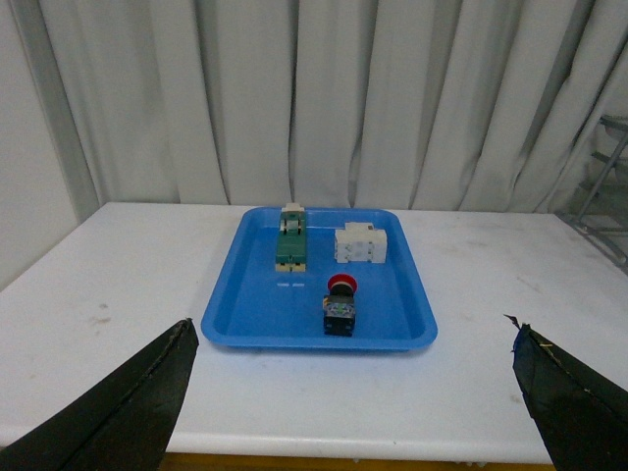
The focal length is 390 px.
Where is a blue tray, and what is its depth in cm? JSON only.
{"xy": [260, 308], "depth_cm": 50.2}
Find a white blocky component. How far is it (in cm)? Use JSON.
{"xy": [360, 242], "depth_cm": 57.8}
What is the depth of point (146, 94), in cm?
64.7
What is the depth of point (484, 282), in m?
0.562
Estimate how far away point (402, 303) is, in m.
0.509
